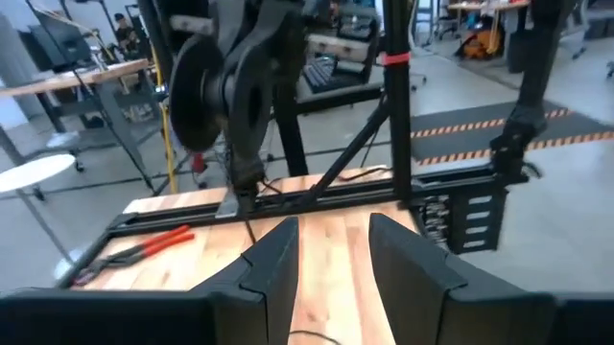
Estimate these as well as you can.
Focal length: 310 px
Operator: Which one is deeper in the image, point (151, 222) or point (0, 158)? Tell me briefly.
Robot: That would be point (0, 158).
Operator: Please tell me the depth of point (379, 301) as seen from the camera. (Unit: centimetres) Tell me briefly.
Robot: Looks like 51 cm.
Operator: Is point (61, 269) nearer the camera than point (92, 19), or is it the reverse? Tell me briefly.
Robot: That would be point (61, 269).
